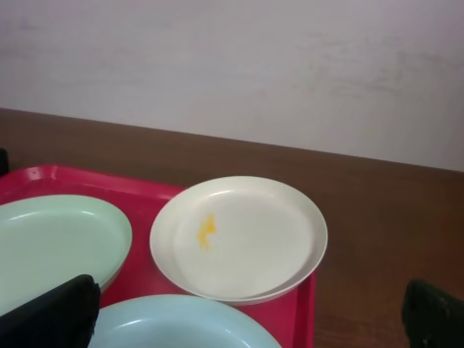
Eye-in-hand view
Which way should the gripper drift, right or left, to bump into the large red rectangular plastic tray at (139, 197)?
left

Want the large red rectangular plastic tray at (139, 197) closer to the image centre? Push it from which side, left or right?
left

